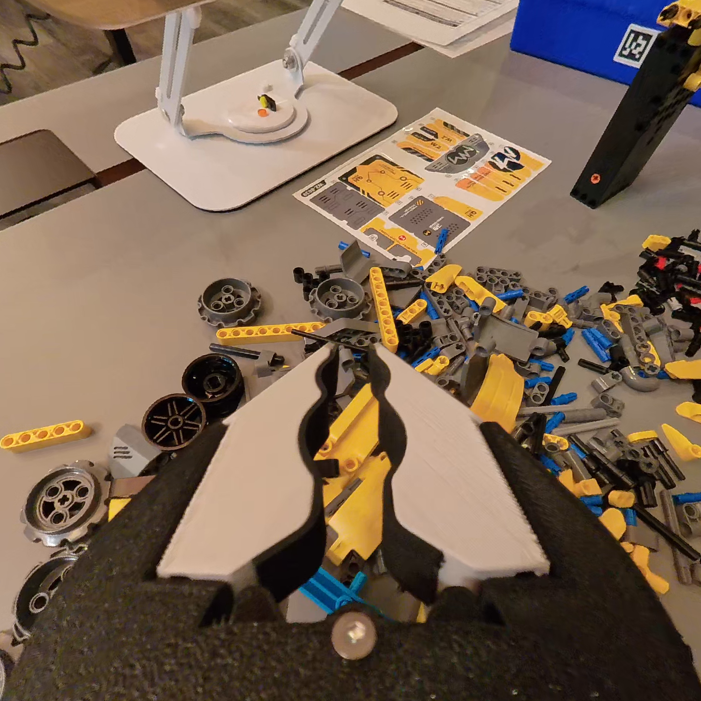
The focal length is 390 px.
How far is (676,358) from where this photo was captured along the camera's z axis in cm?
23.9

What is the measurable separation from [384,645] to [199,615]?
0.028 m

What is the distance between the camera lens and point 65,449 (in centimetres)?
20.4

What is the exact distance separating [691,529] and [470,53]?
522mm

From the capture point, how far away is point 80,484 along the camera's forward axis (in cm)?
18.3

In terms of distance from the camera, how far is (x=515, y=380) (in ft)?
0.703

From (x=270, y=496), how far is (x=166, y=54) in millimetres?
340

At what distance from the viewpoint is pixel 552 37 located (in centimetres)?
45.7

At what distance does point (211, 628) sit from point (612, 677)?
0.176ft

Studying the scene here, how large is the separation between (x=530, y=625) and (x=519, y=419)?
176 mm

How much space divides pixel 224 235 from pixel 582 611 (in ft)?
0.999

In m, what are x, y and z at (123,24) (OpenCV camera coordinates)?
(-0.109, -0.153, 0.205)

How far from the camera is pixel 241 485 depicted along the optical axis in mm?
76

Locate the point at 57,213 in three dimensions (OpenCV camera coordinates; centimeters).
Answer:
(-22.4, -10.2, 31.3)

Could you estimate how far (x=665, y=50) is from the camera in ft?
0.815

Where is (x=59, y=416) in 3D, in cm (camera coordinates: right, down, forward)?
(-16.1, 3.8, 21.5)

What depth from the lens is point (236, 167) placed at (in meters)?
0.345

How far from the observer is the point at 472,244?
0.300 m
